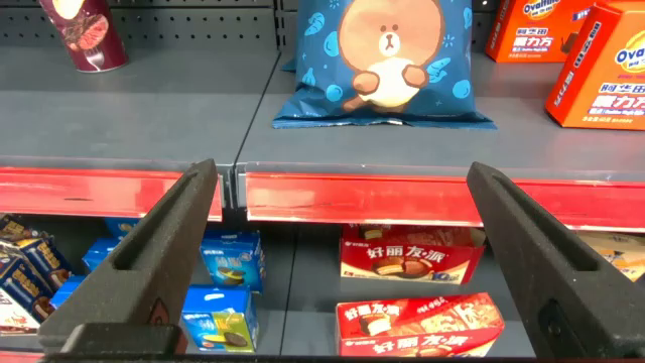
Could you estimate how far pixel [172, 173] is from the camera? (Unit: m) 0.269 metres
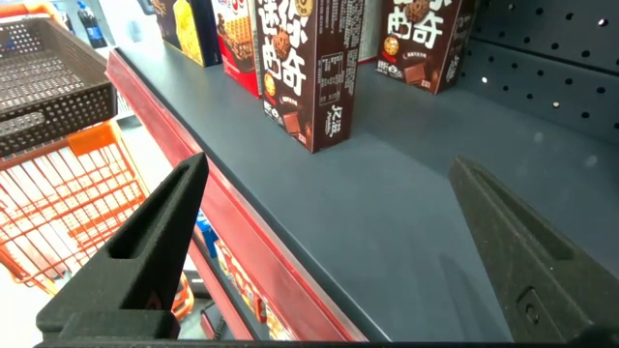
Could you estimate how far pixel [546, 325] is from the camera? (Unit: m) 0.074 metres
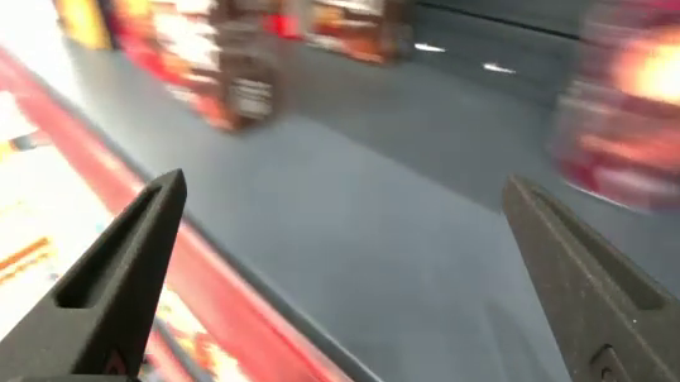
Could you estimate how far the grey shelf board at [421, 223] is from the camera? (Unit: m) 0.249 metres
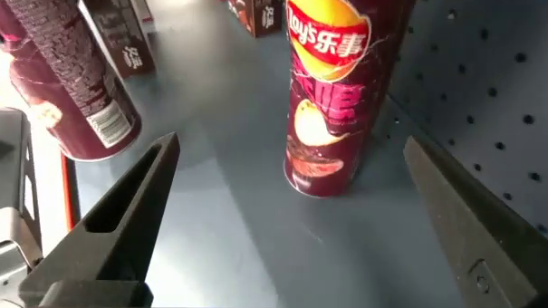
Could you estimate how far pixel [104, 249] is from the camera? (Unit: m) 0.069 metres
